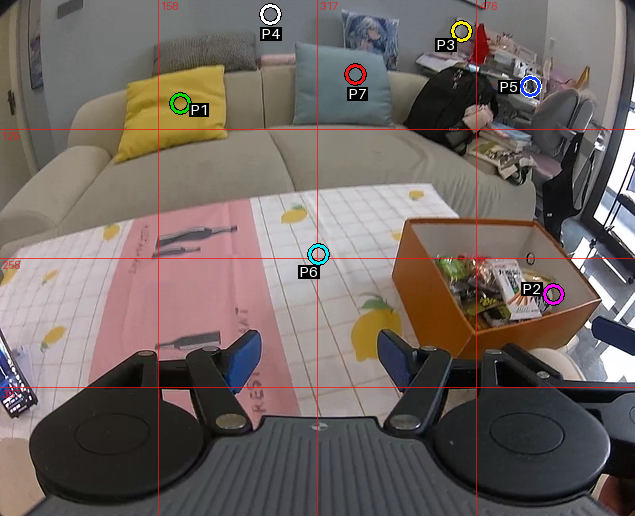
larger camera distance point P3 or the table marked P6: point P3
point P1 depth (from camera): 927 millimeters
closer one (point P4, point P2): point P2
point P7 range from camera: 1103 millimeters
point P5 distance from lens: 1260 millimeters
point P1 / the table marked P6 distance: 904 millimeters
